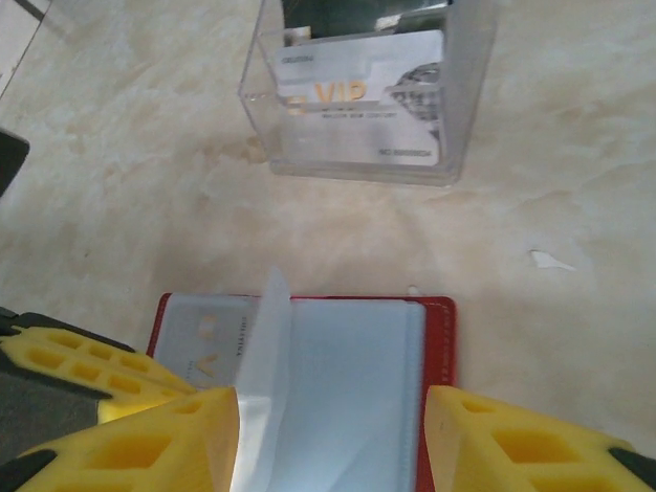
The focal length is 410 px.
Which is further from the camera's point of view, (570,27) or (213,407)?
(570,27)

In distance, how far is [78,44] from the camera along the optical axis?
0.426 meters

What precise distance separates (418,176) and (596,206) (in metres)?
0.073

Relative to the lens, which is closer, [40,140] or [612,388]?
[612,388]

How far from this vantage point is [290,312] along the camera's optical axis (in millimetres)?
186

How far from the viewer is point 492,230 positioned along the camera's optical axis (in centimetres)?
17.2

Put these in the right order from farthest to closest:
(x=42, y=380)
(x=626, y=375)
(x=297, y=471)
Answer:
(x=297, y=471), (x=626, y=375), (x=42, y=380)

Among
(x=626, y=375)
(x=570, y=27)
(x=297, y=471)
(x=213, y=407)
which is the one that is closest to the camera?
(x=213, y=407)

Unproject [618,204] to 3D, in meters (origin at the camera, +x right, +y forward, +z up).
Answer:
(0.111, 0.155, 0.016)

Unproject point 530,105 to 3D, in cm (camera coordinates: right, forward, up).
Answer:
(9.2, 18.6, 6.4)

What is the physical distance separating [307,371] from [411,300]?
52 millimetres

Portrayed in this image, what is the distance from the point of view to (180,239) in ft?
0.820

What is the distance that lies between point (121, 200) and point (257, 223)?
125mm

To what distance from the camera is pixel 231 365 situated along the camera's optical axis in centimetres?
18.9

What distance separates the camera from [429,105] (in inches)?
6.90

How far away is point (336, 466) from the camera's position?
152 millimetres

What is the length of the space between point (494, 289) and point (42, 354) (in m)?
0.158

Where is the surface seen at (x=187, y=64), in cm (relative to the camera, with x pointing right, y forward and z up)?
(-11.0, 32.2, 14.2)

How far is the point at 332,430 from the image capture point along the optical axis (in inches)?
6.21

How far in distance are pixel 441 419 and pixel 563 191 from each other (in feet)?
0.409

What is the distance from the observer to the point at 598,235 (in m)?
0.154

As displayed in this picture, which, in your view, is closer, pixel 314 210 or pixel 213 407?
pixel 213 407
